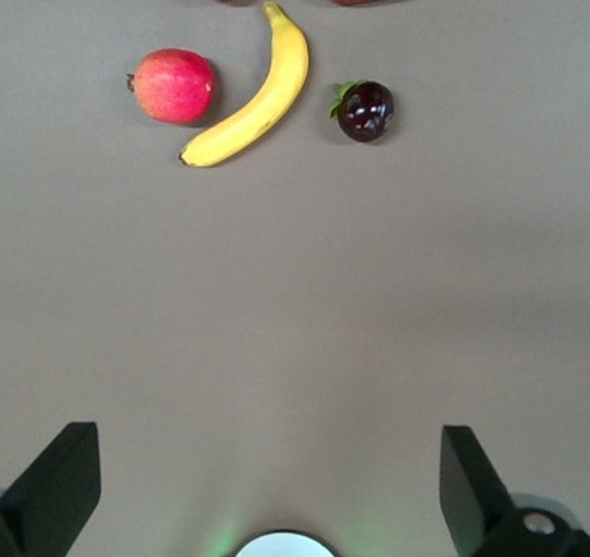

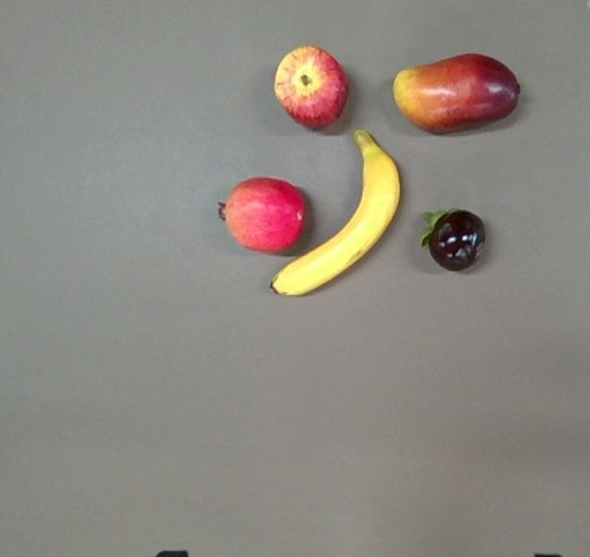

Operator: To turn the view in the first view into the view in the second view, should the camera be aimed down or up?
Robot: Up
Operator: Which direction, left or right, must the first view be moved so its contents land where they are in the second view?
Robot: Right
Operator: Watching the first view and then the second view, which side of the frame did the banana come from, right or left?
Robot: Left
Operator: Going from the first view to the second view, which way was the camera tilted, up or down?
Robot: Up
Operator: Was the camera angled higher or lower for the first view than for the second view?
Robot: Lower
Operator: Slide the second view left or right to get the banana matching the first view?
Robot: Left
